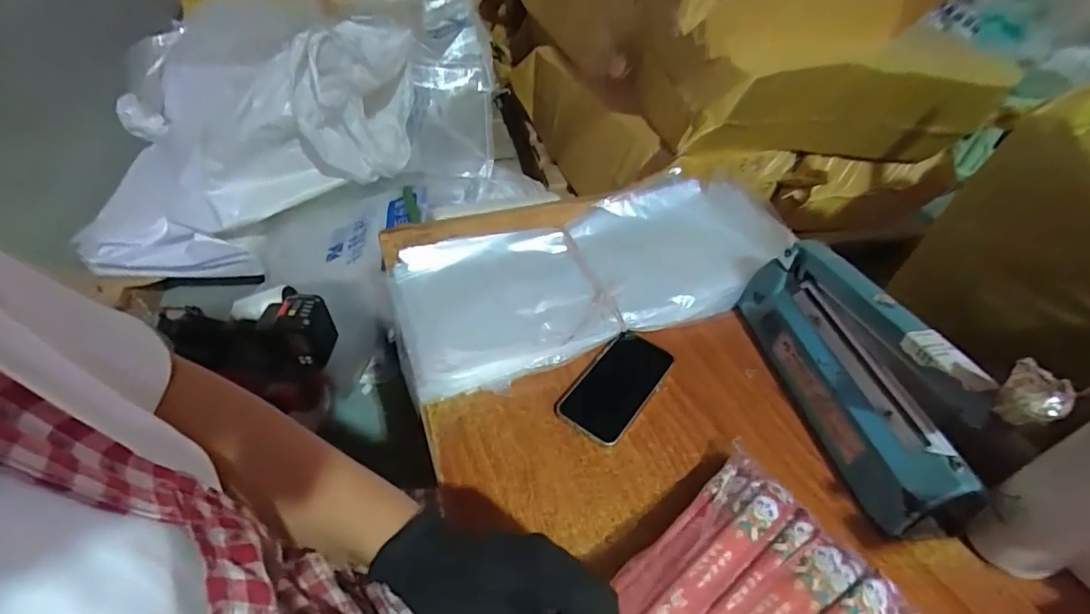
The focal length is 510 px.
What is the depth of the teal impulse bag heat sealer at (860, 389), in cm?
51.0
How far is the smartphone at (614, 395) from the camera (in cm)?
56.5
